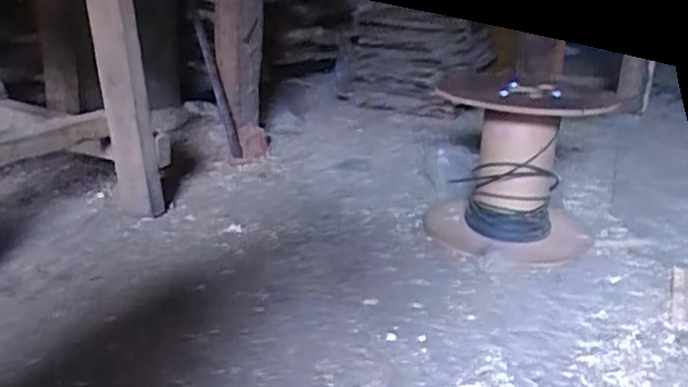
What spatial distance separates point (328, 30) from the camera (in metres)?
1.753

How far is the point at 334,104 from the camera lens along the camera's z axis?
6.084 ft

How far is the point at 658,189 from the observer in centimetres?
135.6

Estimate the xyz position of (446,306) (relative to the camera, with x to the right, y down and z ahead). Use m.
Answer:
(0.140, 0.154, 0.877)

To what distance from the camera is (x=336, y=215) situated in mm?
1178

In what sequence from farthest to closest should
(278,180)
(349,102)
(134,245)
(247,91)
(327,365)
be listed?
(349,102)
(247,91)
(278,180)
(134,245)
(327,365)

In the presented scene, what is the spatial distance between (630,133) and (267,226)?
93.2 cm

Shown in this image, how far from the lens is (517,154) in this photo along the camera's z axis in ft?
3.334

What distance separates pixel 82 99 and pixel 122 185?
11.65 inches

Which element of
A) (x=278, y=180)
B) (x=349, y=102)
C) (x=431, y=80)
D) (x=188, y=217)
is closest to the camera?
(x=188, y=217)

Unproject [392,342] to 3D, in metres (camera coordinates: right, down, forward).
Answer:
(0.061, 0.189, 0.813)

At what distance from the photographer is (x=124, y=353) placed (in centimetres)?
75.8

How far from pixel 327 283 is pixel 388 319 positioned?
4.78 inches

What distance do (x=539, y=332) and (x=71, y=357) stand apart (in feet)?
1.894

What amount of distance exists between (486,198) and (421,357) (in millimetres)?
338

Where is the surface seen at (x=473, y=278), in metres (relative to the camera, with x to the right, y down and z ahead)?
(0.192, 0.127, 0.957)

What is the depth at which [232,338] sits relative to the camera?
809 millimetres

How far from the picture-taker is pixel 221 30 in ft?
4.949

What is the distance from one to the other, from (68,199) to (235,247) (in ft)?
1.304

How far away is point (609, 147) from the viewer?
1.479m

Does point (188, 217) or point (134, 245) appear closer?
point (134, 245)

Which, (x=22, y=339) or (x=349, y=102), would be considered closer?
(x=22, y=339)

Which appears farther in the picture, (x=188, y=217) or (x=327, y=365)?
(x=188, y=217)
